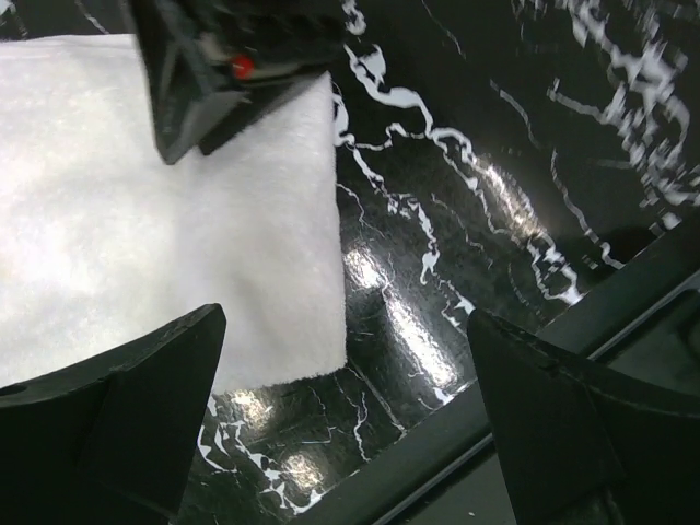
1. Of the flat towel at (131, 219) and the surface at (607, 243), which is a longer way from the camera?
the surface at (607, 243)
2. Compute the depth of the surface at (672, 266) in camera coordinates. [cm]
about 27.9 centimeters
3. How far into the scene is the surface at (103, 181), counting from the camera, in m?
about 0.229 meters
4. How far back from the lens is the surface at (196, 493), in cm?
about 25.7 centimeters
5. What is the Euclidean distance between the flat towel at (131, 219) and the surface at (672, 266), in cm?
about 33.5 centimeters
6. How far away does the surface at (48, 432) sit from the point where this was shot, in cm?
about 6.6 centimeters
